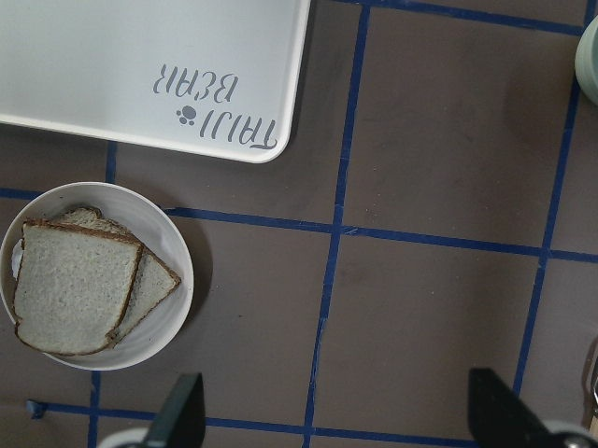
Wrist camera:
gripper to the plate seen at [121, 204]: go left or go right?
left
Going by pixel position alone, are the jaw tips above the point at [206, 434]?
yes
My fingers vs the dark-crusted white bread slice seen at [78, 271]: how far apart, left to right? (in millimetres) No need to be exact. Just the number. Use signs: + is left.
241
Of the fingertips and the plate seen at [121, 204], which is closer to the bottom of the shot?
the fingertips
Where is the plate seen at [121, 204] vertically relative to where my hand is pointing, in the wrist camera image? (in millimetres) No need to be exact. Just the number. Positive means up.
51
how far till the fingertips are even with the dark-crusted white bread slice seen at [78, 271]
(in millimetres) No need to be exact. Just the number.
283
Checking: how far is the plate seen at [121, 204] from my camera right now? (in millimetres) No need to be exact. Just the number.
452
